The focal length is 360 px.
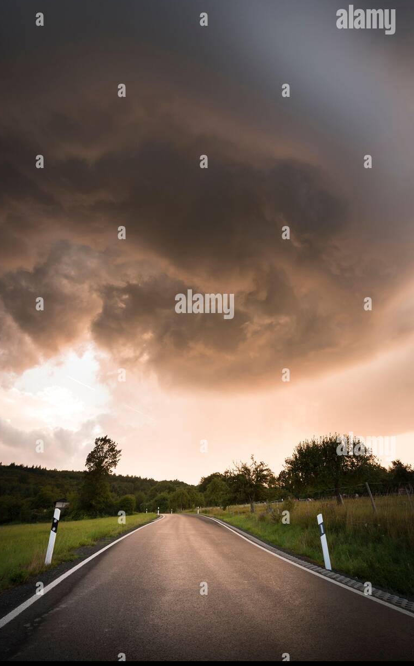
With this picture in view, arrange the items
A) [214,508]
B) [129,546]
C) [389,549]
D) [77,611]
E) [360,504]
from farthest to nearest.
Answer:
1. [214,508]
2. [360,504]
3. [129,546]
4. [389,549]
5. [77,611]

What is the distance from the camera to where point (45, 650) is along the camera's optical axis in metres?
3.30

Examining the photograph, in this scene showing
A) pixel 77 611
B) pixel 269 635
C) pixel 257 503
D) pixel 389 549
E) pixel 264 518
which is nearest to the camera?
pixel 269 635

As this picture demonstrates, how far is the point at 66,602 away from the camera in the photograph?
493 cm

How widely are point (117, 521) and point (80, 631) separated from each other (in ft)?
78.3

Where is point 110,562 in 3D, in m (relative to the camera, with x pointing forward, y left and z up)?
(8.35, 2.22, -5.35)

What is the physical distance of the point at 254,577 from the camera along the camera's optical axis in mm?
6774

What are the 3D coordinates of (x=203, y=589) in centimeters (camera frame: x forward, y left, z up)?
(581, 6, -414)

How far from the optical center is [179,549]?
35.3 ft

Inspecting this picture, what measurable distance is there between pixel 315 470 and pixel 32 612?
30920 millimetres

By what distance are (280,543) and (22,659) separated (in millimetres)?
10473

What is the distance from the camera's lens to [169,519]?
30709 millimetres

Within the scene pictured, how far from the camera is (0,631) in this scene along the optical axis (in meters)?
3.83

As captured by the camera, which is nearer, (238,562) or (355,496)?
(238,562)

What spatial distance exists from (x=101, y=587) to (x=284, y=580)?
3162mm

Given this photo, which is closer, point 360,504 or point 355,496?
point 360,504

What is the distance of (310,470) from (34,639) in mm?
31861

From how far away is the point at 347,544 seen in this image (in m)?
9.12

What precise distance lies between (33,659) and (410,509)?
33.9 feet

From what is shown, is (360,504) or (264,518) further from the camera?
(264,518)

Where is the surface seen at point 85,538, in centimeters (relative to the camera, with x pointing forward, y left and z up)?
(1256, 423, -722)

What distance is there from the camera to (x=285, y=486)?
113ft

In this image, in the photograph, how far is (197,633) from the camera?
12.5 ft
